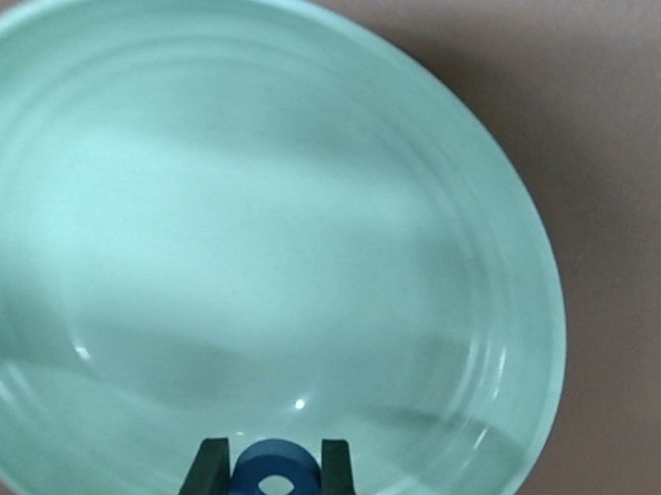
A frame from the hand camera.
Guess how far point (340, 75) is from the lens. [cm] ~14.2 cm
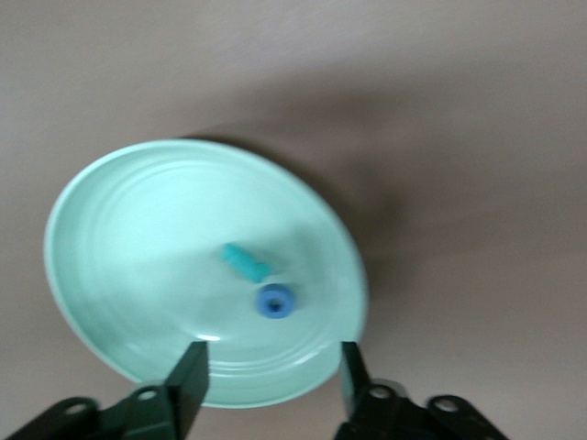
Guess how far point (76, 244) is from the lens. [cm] ~22.2 cm
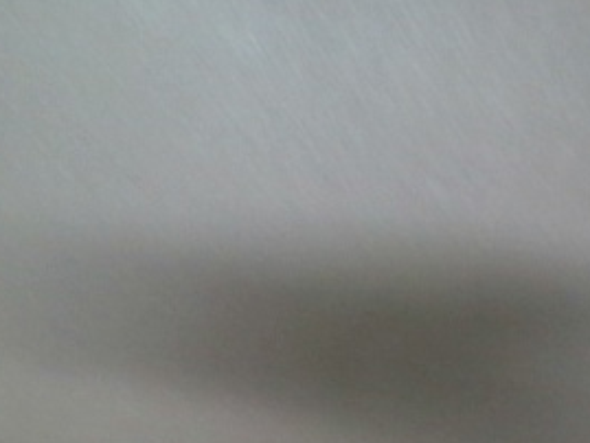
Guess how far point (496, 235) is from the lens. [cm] ~18.5 cm
